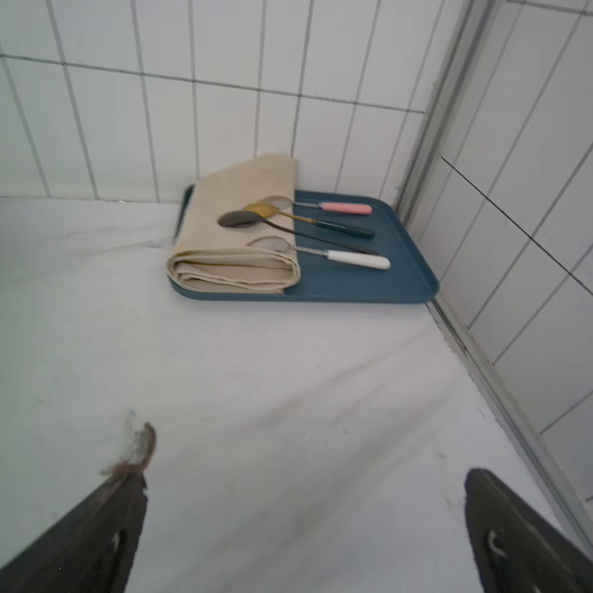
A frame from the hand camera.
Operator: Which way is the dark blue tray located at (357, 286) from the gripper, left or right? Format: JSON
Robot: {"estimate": "right"}
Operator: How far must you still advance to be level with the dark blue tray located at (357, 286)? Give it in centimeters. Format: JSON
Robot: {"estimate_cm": 29.7}
